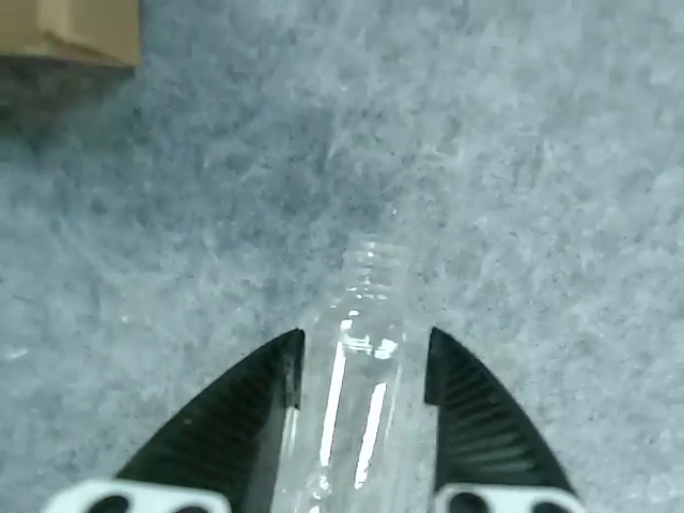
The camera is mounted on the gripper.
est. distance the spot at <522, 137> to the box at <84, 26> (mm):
113
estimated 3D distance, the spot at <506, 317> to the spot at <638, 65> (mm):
83
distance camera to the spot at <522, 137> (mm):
141
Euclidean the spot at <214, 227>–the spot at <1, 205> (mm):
61
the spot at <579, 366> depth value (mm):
161
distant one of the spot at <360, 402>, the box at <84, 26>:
spot at <360, 402>
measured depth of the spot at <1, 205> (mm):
139
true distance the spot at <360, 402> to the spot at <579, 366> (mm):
74
